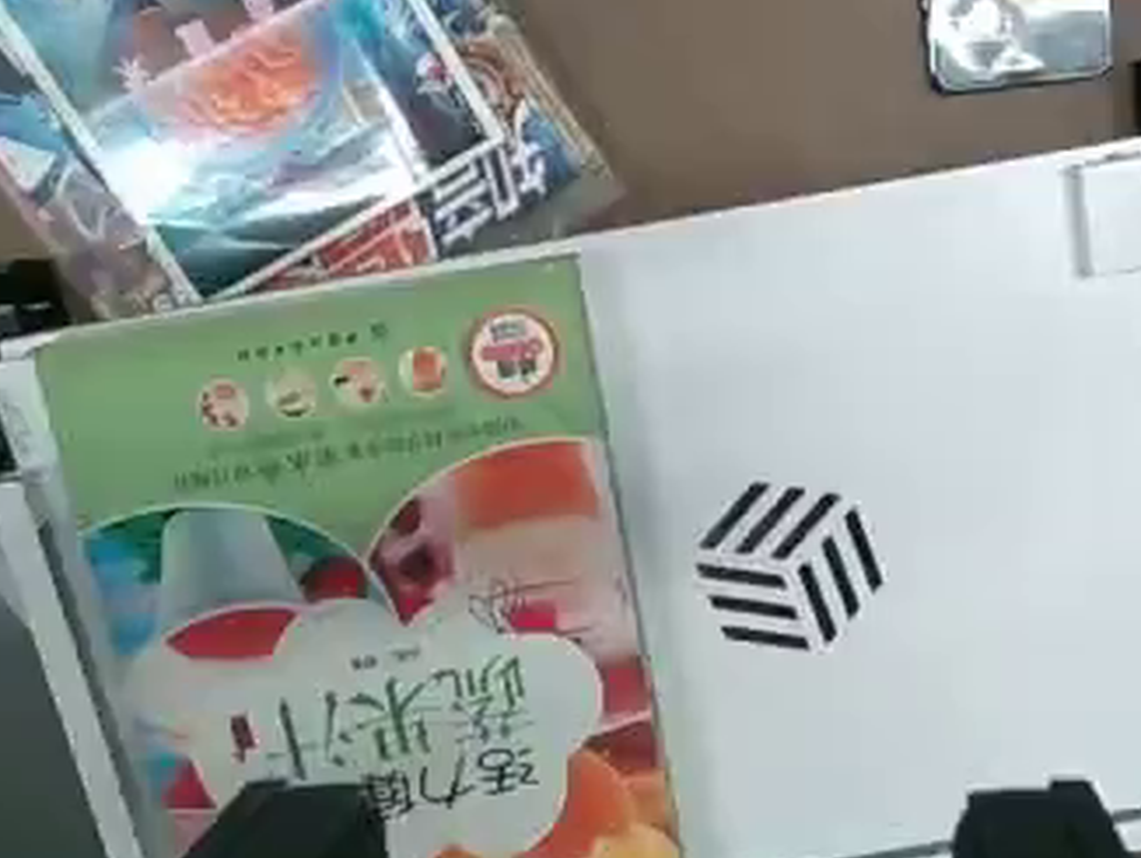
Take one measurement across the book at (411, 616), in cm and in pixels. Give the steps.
Real size ~ 18.7 cm
Opposite edges: (100, 671), (627, 578)
Apparent size = sqrt((627 - 100)**2 + (671 - 578)**2) = 535 px
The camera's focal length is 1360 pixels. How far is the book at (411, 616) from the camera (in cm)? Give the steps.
Distance = focal length * real size / apparent size = 1360 * 18.7 / 535 = 47.5 cm
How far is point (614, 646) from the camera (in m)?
0.471
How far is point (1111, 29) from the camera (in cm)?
55.4
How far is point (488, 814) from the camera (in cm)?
48.5
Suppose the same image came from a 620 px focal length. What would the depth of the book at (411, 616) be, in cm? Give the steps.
Distance = focal length * real size / apparent size = 620 * 18.7 / 535 = 21.7 cm
